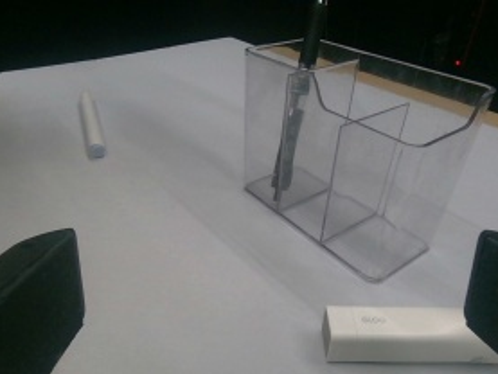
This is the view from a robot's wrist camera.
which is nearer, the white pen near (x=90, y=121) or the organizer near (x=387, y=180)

The organizer.

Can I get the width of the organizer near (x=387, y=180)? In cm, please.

Approx. 12.9 centimetres.

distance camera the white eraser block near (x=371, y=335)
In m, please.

Approx. 0.170 metres.

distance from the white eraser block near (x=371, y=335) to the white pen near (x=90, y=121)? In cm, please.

Approx. 32.0 centimetres.

